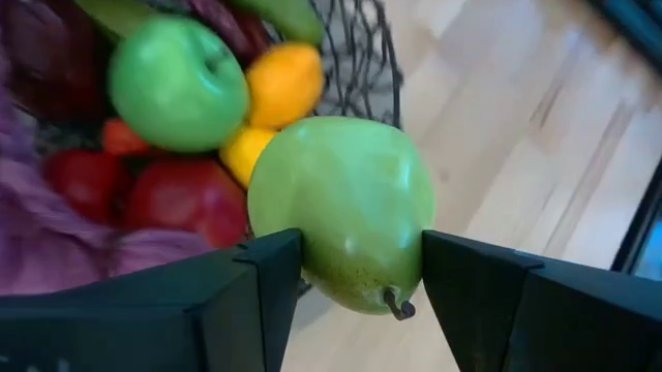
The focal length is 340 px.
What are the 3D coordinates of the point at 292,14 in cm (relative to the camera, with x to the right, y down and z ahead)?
(-3.0, -12.6, 24.3)

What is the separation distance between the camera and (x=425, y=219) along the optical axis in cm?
11.1

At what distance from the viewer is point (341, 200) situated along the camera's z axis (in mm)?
106

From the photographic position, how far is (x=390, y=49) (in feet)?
1.137

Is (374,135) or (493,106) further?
(493,106)

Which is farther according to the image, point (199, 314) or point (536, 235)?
point (536, 235)

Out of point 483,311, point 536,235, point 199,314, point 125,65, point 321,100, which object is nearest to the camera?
point 199,314

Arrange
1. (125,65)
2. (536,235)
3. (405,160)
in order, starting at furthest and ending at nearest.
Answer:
(536,235)
(125,65)
(405,160)

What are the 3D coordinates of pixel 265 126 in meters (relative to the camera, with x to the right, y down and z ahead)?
(-0.050, -0.045, 0.245)

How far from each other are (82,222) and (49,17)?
0.429 ft

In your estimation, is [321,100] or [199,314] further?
[321,100]

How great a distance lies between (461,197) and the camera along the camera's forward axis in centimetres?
35.0

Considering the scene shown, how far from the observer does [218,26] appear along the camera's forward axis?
24.1 cm

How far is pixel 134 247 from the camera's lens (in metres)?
0.170

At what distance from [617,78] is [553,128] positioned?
0.450ft

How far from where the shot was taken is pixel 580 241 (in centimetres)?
38.7

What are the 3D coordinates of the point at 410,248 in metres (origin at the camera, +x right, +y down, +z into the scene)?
(0.023, 0.018, 0.101)

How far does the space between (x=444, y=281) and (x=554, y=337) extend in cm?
3.5

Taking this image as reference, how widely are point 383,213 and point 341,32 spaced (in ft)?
0.928

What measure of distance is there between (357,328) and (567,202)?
28.7cm

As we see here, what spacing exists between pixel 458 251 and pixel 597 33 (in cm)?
51.7

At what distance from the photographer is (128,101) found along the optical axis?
7.77 inches

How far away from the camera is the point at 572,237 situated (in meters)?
0.384
